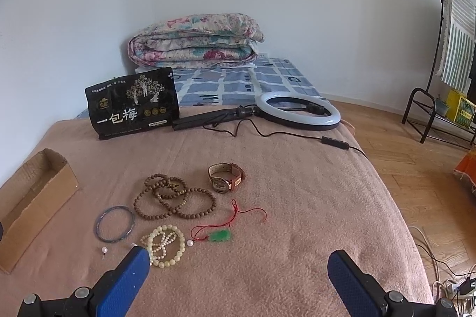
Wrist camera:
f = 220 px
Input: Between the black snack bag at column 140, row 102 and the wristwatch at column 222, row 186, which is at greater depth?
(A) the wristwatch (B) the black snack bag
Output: B
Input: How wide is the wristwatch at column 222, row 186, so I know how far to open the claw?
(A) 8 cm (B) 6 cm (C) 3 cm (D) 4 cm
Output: B
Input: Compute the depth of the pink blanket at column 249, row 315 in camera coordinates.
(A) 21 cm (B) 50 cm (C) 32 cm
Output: A
